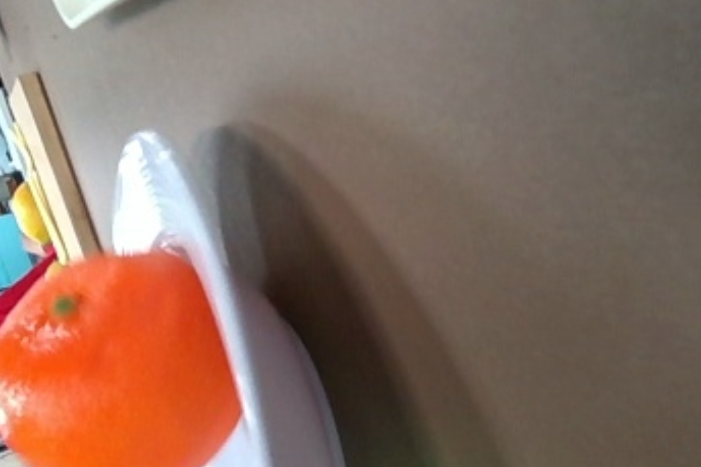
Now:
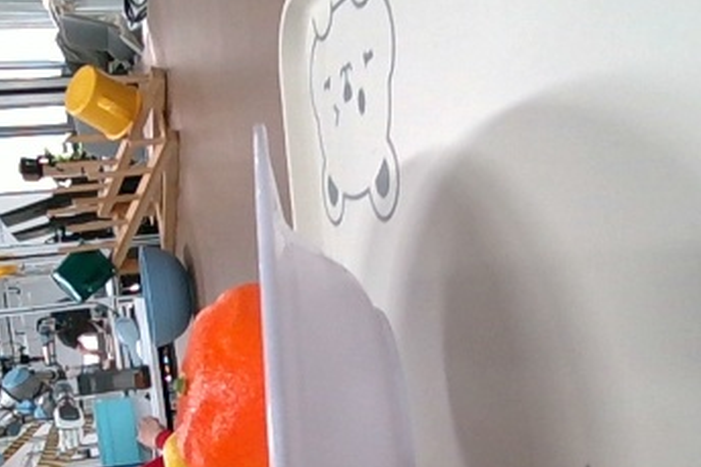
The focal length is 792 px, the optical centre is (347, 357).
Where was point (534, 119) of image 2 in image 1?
out of view
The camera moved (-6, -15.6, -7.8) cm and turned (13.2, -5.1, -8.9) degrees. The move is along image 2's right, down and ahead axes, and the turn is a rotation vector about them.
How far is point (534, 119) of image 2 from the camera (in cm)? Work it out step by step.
In image 1: out of view, so can't triangulate
Depth by eye ≈ 21.4 cm
